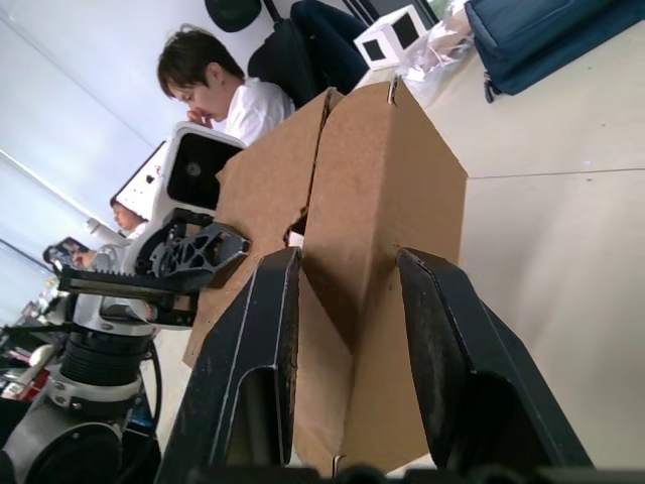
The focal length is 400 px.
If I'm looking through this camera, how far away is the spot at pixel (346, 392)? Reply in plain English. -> The spot at pixel (346, 392) lies at roughly 8.9 centimetres from the camera.
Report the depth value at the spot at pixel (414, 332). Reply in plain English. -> Measured from the camera, the spot at pixel (414, 332) is 7.9 centimetres away.
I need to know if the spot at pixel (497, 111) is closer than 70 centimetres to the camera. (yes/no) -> Yes
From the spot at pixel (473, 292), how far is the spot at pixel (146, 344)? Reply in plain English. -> The vector from the spot at pixel (473, 292) to the spot at pixel (146, 344) has a length of 27.7 centimetres.
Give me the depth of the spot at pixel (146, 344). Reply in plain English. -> The estimated depth of the spot at pixel (146, 344) from the camera is 29.0 centimetres.
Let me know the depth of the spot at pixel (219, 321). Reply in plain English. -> The z-distance from the camera to the spot at pixel (219, 321) is 6.9 centimetres.
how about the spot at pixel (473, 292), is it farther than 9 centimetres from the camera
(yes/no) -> No
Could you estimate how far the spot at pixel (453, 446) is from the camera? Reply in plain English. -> The range from the camera to the spot at pixel (453, 446) is 6.5 centimetres.
